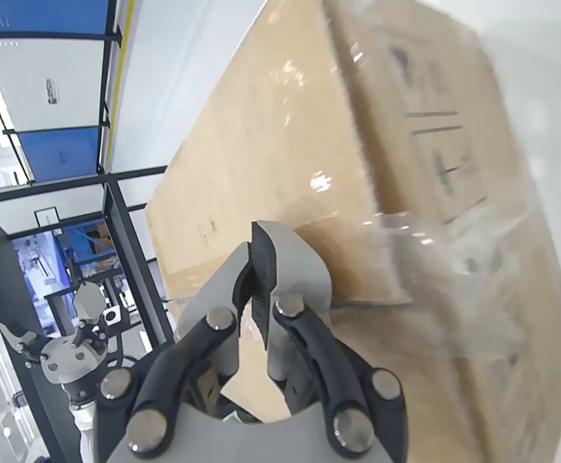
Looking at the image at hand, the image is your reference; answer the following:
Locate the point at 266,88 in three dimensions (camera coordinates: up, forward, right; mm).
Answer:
(56, 108, -6)

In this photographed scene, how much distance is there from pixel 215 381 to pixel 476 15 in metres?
0.263

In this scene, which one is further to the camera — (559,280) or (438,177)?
(559,280)

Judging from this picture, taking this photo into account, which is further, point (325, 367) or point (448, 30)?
point (448, 30)

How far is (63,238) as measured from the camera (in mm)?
2894

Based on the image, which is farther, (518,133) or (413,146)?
(518,133)

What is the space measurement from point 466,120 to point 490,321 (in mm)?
86

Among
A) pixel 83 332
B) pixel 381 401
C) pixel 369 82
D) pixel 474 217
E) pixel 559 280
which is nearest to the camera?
pixel 381 401

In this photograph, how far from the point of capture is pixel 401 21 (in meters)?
0.107

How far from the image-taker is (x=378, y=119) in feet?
0.287

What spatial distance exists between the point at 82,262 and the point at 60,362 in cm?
322.1

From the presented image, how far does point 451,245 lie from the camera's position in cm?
9.7

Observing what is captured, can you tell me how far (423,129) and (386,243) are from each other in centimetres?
4.5

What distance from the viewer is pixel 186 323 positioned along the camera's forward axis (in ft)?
0.276

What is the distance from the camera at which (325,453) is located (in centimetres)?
5.5

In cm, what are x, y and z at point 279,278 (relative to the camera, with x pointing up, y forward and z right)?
(-1.6, 9.2, 0.0)

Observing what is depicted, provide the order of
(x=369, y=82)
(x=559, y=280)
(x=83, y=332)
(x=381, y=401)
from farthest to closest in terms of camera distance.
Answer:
(x=83, y=332), (x=559, y=280), (x=369, y=82), (x=381, y=401)

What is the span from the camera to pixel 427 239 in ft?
0.298

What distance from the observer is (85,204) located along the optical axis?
318.8cm

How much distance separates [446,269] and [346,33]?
3.27 inches

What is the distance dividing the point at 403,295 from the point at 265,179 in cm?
7.0

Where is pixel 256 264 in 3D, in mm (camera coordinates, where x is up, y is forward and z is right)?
(-13, 106, -9)

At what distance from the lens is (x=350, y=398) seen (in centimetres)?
6.4
